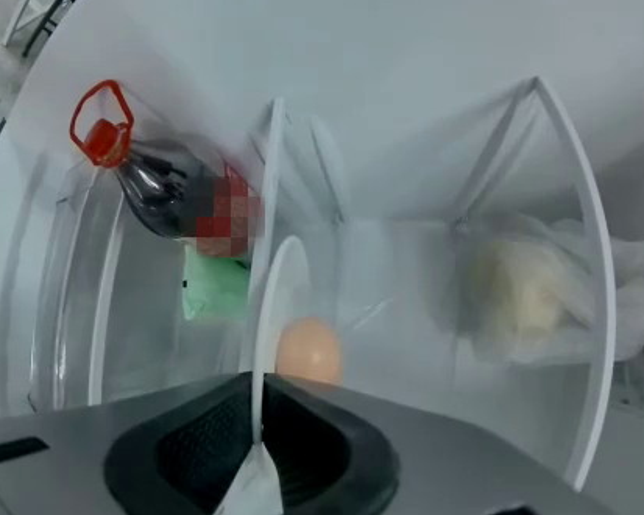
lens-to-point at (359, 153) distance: 24 centimetres
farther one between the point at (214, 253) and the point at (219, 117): the point at (214, 253)
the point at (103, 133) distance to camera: 12 centimetres
